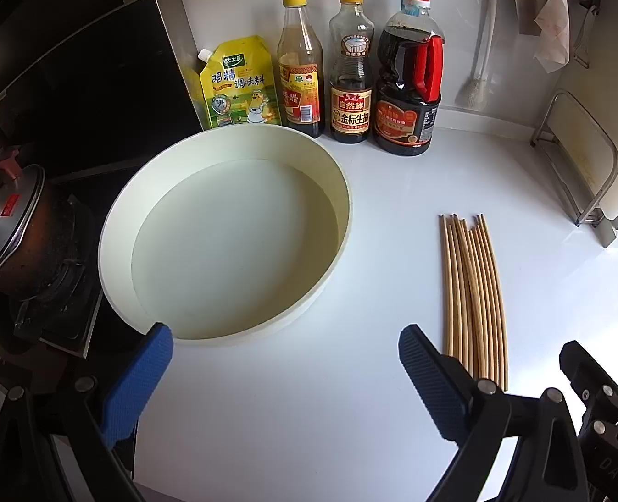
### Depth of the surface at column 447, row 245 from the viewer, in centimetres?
Roughly 32.5 cm from the viewpoint.

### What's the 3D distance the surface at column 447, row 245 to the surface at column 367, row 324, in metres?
Best guess: 0.146 m.

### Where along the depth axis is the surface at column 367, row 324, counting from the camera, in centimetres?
I'd say 28.6 cm.

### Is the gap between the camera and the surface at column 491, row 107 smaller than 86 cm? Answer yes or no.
yes

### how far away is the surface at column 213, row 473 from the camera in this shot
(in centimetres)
20.3 cm.

